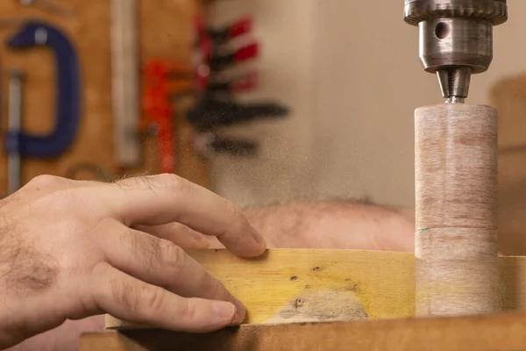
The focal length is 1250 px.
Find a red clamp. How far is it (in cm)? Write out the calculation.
Location: (159, 111)
Opposite edges: (152, 60), (169, 172)
Apparent size = √((169 − 152)² + (172 − 60)²) = 113 px
Actual size ≈ 14.0 cm
Depth = focal length × actual size ÷ apparent size = 1250 × 14.0 ÷ 113 = 154.9 cm
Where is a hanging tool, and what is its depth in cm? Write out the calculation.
Location: (63, 95)
Opposite edges: (49, 156), (51, 26)
Apparent size = √((51 − 49)² + (156 − 26)²) = 130 px
Actual size ≈ 15.9 cm
Depth = focal length × actual size ÷ apparent size = 1250 × 15.9 ÷ 130 = 152.9 cm
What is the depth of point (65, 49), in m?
1.54
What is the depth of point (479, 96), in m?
0.86
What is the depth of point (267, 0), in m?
1.43
